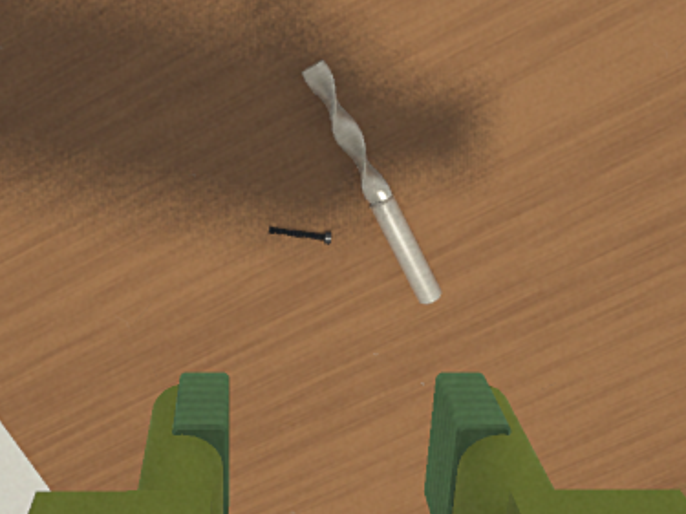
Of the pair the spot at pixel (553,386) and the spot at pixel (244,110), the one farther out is the spot at pixel (553,386).
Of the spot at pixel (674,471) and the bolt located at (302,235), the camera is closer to the bolt located at (302,235).
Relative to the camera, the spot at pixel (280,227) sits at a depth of 37.1 cm.
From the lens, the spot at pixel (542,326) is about 40.2 cm away.
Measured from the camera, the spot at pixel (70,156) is 35.0 cm away.
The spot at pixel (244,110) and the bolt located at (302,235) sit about 6.4 cm from each other.
